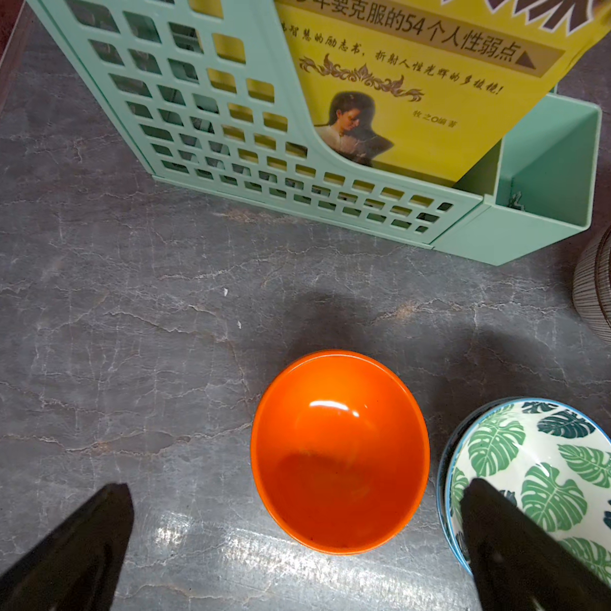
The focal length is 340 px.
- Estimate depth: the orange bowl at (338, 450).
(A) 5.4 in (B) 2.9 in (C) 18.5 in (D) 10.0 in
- D
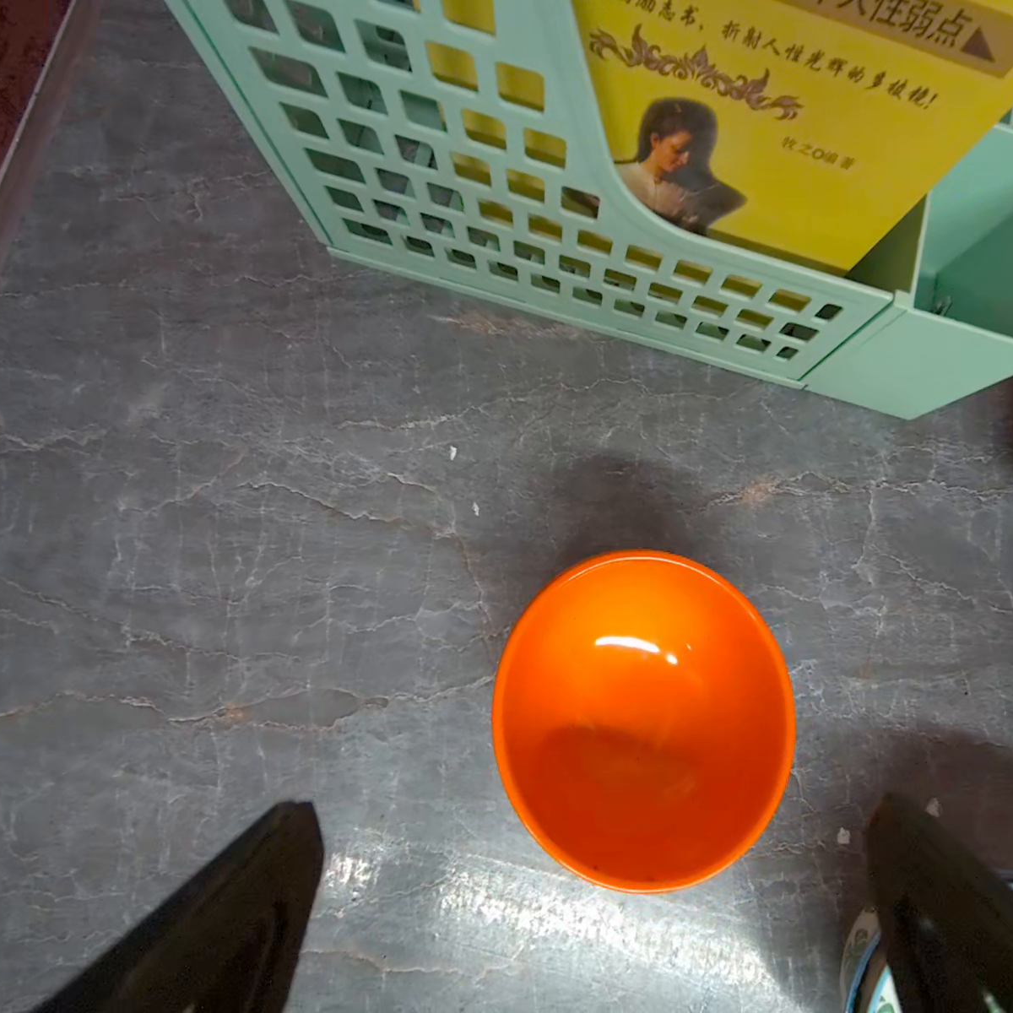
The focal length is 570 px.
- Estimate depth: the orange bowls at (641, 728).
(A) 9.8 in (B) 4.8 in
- A
